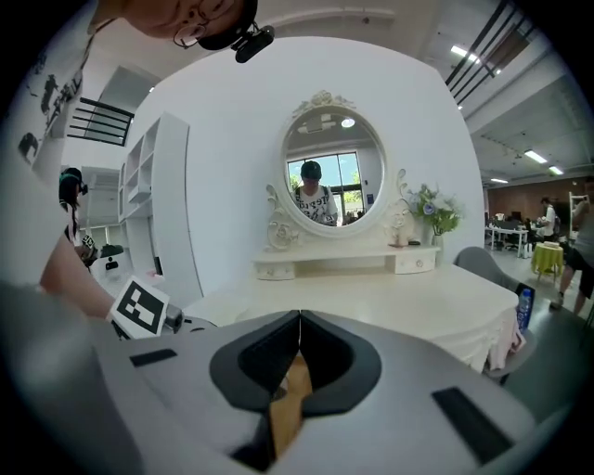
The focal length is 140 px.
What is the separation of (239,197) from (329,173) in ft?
1.572

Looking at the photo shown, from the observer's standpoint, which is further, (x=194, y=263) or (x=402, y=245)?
(x=194, y=263)

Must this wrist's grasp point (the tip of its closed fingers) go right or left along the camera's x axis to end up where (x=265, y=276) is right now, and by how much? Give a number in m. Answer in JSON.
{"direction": "left", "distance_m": 0.131}

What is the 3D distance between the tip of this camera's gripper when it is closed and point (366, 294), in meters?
0.359

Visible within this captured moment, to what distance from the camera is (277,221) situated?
25.46 inches

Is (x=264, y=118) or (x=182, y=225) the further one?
(x=182, y=225)

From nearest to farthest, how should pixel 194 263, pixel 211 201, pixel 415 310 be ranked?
pixel 415 310 → pixel 211 201 → pixel 194 263

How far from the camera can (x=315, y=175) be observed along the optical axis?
622 mm

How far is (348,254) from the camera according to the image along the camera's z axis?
50.3 centimetres

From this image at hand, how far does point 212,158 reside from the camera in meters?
0.727

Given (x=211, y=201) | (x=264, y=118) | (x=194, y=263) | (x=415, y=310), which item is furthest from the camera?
(x=194, y=263)

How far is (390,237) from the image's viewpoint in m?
0.544

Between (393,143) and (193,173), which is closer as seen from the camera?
(393,143)

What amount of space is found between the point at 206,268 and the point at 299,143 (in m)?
0.953

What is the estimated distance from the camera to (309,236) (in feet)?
2.053

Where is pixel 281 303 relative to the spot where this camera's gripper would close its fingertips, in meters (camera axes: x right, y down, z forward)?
(-0.044, 0.138, 0.289)

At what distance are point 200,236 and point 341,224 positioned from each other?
34.15 inches

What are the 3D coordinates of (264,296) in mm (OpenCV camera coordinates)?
(-115, 192, 448)

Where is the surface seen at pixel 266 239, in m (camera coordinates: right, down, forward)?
(-0.161, 0.000, 0.691)

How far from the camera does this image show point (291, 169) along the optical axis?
62.9 cm

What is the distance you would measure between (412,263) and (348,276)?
0.248 m

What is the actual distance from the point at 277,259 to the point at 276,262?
1.3cm

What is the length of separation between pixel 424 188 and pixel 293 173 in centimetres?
57.5

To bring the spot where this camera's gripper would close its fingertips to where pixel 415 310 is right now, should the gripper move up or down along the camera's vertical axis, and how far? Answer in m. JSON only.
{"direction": "down", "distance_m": 0.119}

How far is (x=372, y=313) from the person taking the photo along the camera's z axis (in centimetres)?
29.7

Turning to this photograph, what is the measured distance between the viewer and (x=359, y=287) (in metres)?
0.429

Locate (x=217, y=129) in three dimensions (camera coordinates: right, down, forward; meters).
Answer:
(-0.529, -0.720, 0.695)
